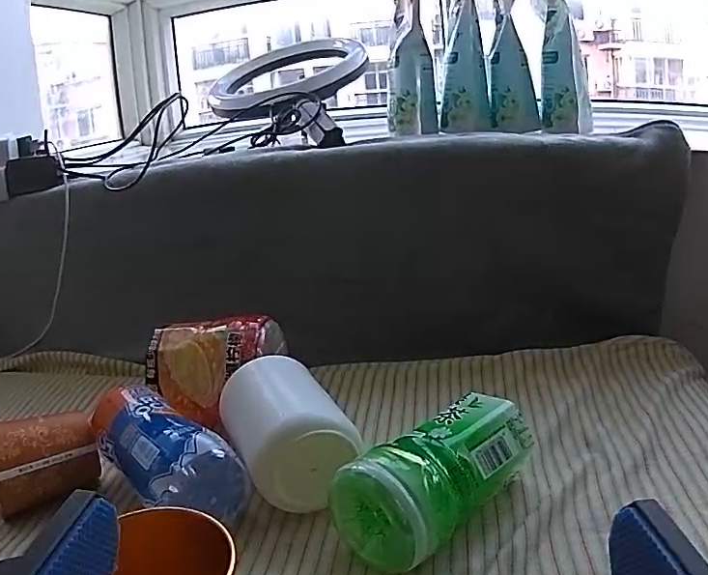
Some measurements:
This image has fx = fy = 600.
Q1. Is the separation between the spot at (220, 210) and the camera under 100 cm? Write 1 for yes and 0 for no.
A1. 1

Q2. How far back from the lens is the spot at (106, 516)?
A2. Maybe 10.2 cm.

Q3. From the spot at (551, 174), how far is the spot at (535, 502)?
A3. Straight line: 31.1 cm.

